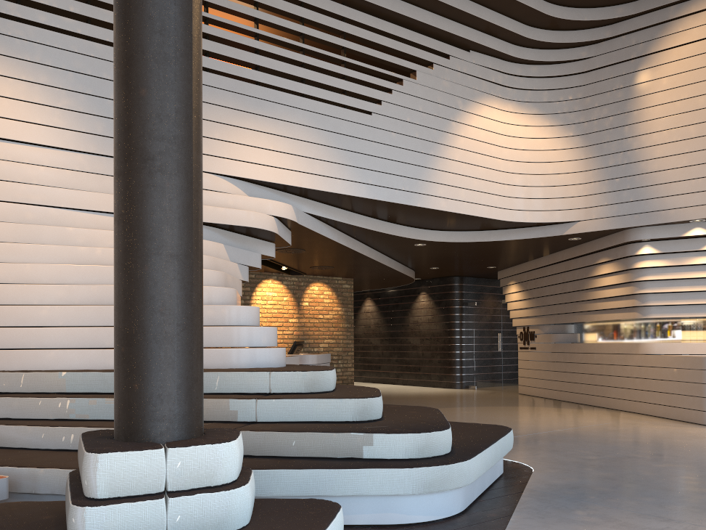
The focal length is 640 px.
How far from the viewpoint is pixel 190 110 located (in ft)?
9.16

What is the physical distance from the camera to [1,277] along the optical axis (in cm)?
526

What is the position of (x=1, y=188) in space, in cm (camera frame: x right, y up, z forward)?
(-300, 65, 550)

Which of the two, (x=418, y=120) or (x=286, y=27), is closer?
(x=286, y=27)

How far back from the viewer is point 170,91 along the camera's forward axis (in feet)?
8.96

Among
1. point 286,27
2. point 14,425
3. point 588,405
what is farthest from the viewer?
point 588,405

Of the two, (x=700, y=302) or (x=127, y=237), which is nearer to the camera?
(x=127, y=237)

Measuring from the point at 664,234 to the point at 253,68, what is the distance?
19.4ft

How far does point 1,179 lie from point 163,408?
3933 millimetres

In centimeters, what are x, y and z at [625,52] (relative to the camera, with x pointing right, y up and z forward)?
(381, 294, 939)

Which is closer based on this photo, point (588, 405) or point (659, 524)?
point (659, 524)

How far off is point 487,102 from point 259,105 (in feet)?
12.5

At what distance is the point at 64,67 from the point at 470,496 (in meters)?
5.08

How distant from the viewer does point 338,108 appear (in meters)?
7.84

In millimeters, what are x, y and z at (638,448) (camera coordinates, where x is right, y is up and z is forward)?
(2950, -1891, 6508)

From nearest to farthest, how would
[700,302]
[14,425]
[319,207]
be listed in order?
[14,425]
[319,207]
[700,302]

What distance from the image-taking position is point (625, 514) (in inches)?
156

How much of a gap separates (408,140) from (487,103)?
1.75 metres

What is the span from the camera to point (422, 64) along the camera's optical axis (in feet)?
36.7

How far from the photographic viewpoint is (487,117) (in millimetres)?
9488

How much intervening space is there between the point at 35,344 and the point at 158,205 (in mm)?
3134

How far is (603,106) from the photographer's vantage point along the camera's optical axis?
9.55 m

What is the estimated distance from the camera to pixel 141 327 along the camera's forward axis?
8.48 ft
